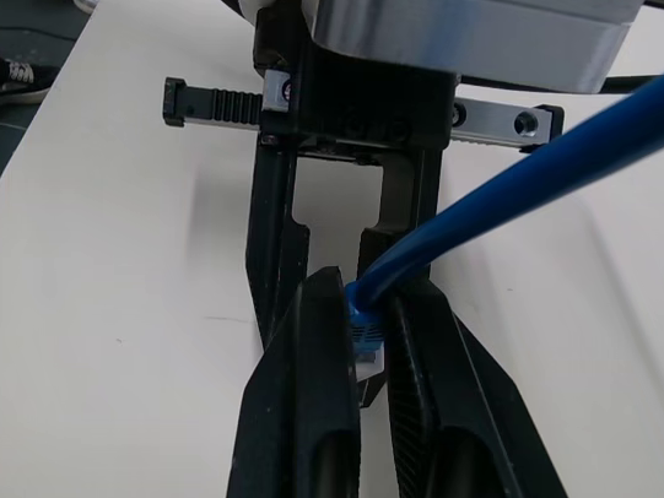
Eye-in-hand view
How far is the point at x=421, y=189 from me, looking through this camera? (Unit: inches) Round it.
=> 5 in
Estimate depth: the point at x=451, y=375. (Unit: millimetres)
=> 65 mm
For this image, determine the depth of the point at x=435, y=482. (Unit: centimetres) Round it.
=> 6 cm
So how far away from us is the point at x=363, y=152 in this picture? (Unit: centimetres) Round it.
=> 12 cm
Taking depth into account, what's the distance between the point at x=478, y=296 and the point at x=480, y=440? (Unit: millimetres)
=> 135 mm
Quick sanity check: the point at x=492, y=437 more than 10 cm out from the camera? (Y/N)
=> N
